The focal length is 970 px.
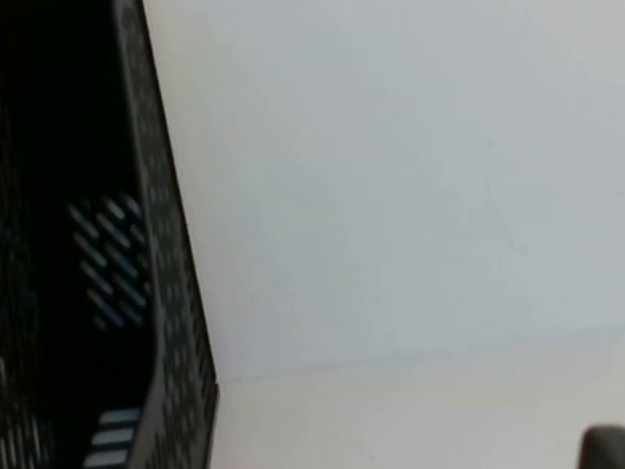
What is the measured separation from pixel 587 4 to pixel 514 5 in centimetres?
4.0

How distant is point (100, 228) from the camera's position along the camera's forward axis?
57.7 centimetres

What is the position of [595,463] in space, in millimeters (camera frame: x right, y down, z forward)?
(31, 26, 111)

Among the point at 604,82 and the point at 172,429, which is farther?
the point at 604,82

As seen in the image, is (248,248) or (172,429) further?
(248,248)

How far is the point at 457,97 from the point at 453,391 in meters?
0.17

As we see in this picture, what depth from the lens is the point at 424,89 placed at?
0.56 m

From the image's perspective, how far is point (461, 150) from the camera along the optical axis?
580 millimetres

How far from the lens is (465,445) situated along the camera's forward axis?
21.01 inches

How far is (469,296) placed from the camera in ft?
2.03

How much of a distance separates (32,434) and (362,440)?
180mm

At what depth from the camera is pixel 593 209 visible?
0.60 meters

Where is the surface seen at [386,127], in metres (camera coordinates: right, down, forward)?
(0.043, -0.062, 0.571)

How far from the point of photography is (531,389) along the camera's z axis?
57.8 cm

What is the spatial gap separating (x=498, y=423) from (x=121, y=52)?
0.29 metres

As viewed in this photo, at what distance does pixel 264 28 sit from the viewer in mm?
542

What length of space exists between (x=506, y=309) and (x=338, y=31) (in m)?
0.21

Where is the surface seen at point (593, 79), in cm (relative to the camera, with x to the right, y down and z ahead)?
(16.0, -8.9, 56.9)

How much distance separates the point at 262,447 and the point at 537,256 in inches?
8.14

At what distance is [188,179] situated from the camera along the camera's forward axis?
574 millimetres

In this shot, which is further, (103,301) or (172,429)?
(103,301)
